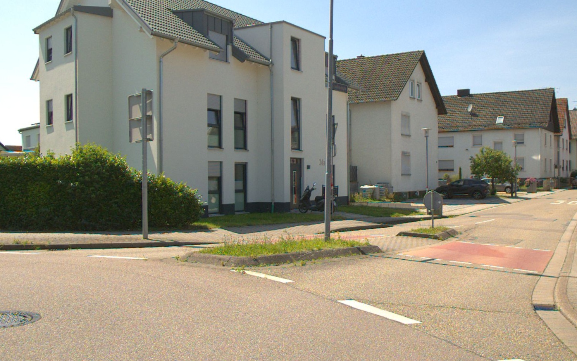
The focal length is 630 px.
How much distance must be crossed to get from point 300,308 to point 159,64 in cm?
1861

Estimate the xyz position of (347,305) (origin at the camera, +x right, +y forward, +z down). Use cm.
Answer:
(74, 790, 150)

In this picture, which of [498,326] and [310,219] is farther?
[310,219]

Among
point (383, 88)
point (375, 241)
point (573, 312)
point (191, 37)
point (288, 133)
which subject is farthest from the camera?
point (383, 88)

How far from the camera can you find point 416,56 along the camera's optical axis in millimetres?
47889

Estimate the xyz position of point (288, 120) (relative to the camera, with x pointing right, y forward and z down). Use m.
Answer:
(-0.01, 29.72, -2.69)

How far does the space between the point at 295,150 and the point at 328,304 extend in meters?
22.5

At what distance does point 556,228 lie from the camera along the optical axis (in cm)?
2301

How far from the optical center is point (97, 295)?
8.08m

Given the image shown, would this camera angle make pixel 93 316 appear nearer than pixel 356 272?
Yes

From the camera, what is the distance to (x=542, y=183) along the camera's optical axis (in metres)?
63.9

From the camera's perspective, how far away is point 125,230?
19435 millimetres

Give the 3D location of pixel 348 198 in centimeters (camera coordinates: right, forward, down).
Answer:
(367, 3842, 108)

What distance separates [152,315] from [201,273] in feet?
10.5

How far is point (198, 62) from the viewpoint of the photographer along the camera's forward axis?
2661 cm

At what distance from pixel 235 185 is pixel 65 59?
9172mm

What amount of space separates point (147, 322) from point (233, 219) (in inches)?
684

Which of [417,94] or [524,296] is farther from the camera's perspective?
[417,94]

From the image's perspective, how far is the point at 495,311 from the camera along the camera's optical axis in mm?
7829

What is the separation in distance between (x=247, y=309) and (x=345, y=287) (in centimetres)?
215

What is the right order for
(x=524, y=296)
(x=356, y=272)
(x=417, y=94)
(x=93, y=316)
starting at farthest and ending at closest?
(x=417, y=94) > (x=356, y=272) > (x=524, y=296) > (x=93, y=316)

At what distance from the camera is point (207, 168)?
26994mm

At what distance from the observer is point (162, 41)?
79.5 ft
